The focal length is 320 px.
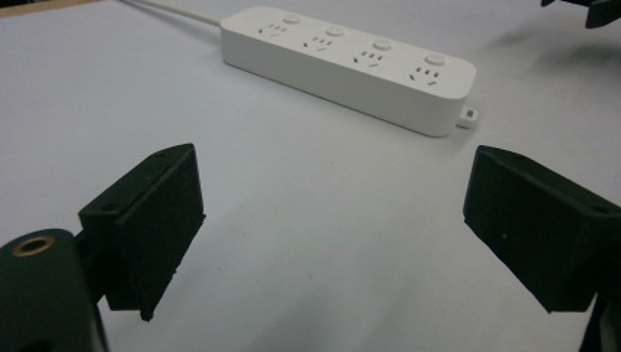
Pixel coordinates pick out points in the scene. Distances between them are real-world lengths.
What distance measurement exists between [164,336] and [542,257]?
127 mm

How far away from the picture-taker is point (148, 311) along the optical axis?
0.230 feet

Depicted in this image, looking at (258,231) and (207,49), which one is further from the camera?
(207,49)

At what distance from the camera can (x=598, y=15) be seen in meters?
0.263

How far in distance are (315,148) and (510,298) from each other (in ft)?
0.422

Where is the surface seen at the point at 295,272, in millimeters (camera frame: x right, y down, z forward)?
(-7, 43, 143)

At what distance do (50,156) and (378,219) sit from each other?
0.635 feet

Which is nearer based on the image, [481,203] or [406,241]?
[481,203]

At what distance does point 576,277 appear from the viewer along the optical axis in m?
0.067

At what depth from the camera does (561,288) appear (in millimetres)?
69

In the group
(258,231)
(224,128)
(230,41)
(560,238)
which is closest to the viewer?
(560,238)

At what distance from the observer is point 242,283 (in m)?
0.137

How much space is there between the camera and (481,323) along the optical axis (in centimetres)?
13.1

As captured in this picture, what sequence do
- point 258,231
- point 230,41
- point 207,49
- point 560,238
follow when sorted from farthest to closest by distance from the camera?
1. point 207,49
2. point 230,41
3. point 258,231
4. point 560,238

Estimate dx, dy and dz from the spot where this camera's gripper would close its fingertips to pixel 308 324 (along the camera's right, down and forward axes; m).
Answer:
(-0.011, 0.057, 0.015)

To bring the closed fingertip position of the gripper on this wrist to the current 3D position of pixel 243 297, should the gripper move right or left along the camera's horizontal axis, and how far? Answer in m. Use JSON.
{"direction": "left", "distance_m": 0.038}

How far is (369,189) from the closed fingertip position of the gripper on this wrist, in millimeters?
74

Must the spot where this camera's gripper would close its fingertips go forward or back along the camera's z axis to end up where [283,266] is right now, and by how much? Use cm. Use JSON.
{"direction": "forward", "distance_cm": 3.3}

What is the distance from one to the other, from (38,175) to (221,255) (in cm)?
11.9

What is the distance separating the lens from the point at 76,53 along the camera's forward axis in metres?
0.278

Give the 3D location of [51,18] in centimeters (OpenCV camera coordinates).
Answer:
(-26.7, -16.3, 32.6)

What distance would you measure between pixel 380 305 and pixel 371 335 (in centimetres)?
1.3

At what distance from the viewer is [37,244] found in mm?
60

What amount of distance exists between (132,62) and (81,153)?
119mm

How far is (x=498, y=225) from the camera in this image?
8.6cm

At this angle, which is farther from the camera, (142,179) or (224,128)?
(224,128)

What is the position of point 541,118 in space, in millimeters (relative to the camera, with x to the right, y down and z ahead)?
(181, -46, 247)
